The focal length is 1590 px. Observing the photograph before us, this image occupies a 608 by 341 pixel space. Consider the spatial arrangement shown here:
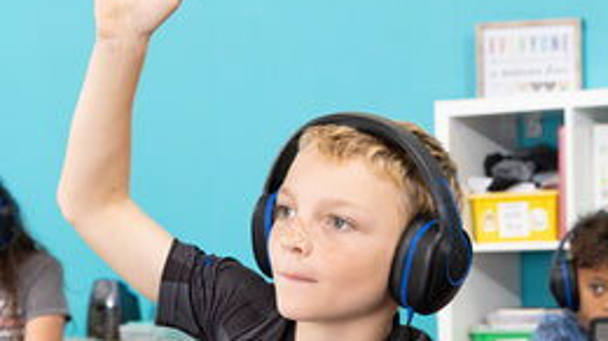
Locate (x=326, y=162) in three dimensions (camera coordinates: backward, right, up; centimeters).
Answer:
(-169, 2, 1)

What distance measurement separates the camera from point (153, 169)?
5.37 meters

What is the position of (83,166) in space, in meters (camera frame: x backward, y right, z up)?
(-1.71, -0.24, 0.00)

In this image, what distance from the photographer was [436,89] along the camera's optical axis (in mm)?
4831

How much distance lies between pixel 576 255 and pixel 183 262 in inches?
76.4

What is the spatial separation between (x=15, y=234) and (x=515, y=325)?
1.41 metres

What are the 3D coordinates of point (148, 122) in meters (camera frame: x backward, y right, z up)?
(-5.38, -0.53, 0.16)

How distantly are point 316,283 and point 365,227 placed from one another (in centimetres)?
8

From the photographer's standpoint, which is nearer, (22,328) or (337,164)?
(337,164)

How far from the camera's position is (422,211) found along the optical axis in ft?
5.60

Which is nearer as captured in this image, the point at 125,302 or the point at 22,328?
the point at 22,328

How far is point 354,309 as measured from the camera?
5.43 feet

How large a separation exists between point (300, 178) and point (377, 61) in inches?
130

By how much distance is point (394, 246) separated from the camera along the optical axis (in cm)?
167

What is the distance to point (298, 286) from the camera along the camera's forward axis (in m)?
1.62

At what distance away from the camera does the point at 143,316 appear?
528 cm

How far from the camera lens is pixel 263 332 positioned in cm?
176

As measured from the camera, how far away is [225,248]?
5183 millimetres

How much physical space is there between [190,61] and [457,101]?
116cm

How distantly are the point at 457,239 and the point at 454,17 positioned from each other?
10.6 ft

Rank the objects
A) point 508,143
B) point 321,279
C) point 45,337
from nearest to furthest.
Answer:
point 321,279 → point 45,337 → point 508,143

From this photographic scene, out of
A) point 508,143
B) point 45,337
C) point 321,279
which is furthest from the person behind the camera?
point 508,143
